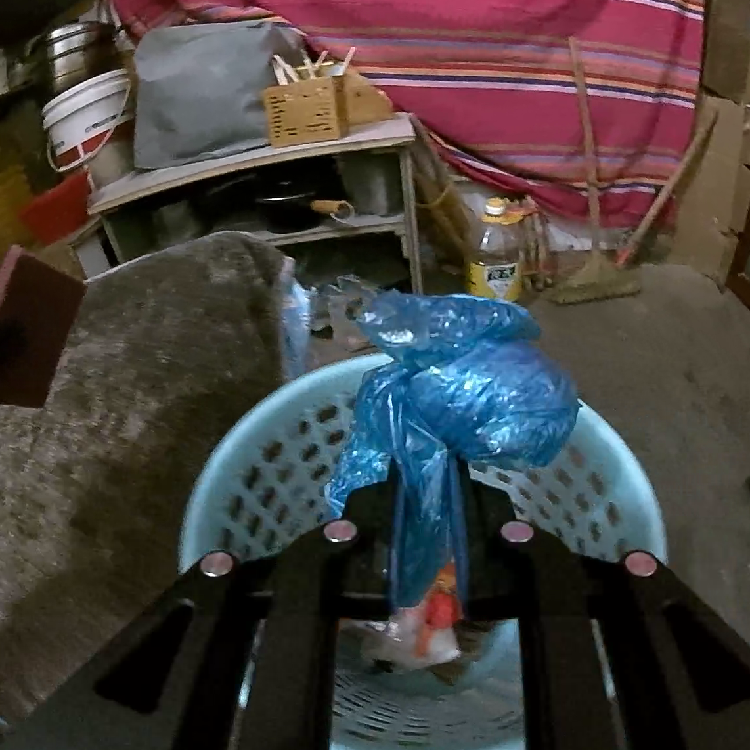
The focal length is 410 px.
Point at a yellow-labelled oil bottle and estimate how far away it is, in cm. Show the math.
Location: (495, 265)
Opposite edges: (473, 247), (524, 250)
Size in pixels = sqrt((524 - 473)^2 + (250 - 247)^2) = 51 px
Actual size: about 13.9 cm
Distance from the camera = focal length * actual size / size in pixels = 410 * 13.9 / 51 = 111.7 cm
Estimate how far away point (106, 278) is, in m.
0.443
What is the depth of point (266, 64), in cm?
63.1
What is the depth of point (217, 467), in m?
0.204
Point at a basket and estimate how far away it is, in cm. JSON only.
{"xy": [258, 490], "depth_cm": 23.5}
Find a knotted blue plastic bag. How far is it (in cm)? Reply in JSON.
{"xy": [465, 387], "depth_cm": 10.5}
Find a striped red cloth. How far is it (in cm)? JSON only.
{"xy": [458, 19], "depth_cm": 81.5}
